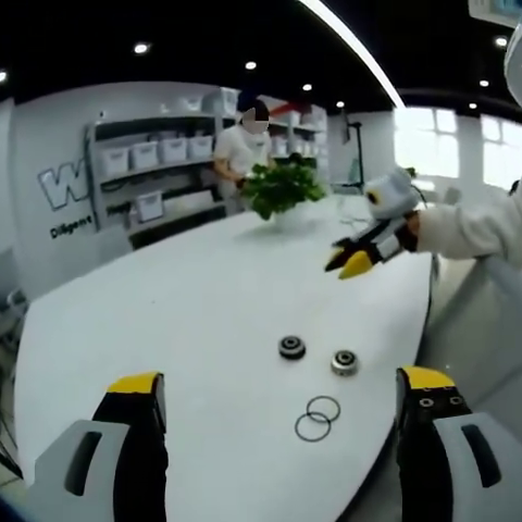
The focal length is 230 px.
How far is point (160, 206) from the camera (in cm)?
219.4
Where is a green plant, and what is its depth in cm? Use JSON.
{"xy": [275, 189], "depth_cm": 88.6}
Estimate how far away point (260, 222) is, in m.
1.226
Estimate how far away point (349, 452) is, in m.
0.193
